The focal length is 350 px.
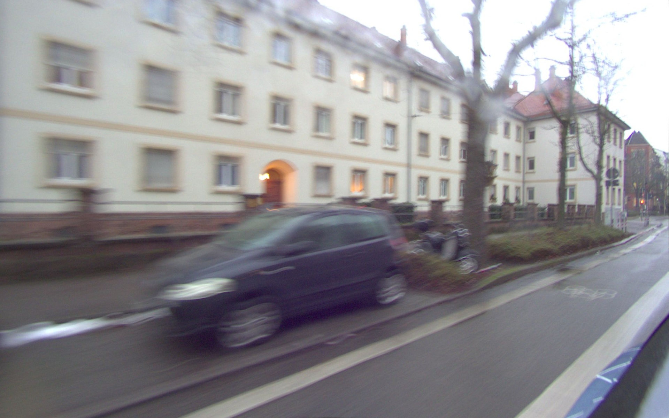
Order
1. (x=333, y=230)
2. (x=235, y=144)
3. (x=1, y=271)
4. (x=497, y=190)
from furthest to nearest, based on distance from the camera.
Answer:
1. (x=497, y=190)
2. (x=235, y=144)
3. (x=1, y=271)
4. (x=333, y=230)

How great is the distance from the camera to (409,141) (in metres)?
23.0

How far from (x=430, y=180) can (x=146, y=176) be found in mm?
18206

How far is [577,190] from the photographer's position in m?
32.5

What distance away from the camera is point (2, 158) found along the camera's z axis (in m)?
10.4

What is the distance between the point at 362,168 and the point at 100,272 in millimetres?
15167

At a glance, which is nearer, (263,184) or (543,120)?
(263,184)

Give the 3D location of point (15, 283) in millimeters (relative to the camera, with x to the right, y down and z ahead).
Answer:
(-5407, 1299, 5953)

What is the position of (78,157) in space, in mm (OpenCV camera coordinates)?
(-8513, -1557, 11712)

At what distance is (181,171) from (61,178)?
3.79m

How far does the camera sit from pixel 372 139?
2072cm

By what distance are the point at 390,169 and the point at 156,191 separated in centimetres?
1362

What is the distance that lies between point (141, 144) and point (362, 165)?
11518 mm

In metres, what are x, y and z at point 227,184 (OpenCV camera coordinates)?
(-4.48, -0.87, 15.12)

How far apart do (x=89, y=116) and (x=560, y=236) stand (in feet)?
52.5

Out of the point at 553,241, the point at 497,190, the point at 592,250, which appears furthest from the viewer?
the point at 497,190

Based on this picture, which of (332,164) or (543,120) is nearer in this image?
(332,164)

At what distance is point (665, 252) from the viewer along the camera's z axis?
11.7m

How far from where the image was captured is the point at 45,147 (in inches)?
433

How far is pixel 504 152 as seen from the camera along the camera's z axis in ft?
105

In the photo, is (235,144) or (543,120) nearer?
(235,144)

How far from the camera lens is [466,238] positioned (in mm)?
8228

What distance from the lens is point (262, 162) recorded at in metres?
16.0
